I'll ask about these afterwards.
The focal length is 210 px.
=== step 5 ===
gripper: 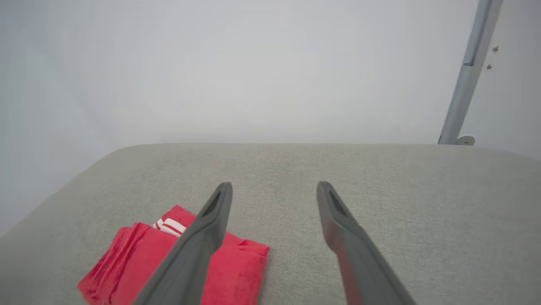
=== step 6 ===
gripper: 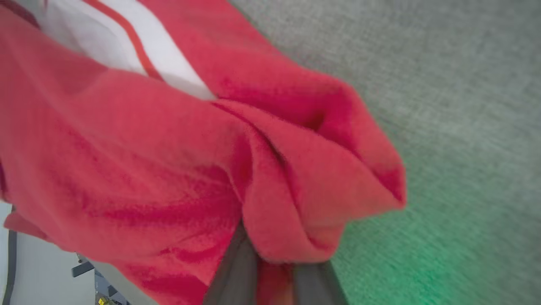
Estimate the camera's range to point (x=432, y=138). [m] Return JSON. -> {"answer_m": 0.063}
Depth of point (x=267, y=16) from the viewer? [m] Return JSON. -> {"answer_m": 0.074}
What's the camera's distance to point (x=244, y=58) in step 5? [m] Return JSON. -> {"answer_m": 0.564}
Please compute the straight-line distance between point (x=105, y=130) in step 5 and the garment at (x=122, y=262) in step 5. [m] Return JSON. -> {"answer_m": 0.876}
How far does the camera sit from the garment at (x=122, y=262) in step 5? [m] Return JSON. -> {"answer_m": 0.259}
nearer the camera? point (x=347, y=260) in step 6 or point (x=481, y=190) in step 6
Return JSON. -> {"answer": "point (x=481, y=190) in step 6"}
